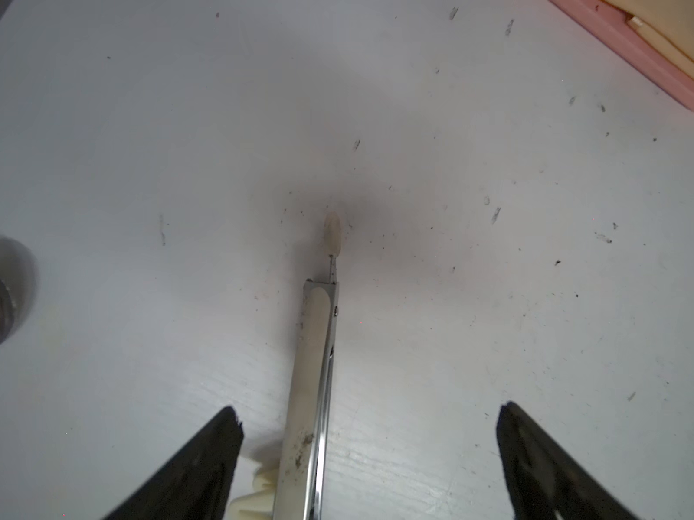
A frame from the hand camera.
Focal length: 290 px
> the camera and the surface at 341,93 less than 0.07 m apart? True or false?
false
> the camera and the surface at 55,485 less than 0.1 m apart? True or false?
false
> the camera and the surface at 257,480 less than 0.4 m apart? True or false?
true
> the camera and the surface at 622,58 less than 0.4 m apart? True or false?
true
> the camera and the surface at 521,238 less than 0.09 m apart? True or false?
false
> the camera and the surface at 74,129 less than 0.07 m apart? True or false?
false
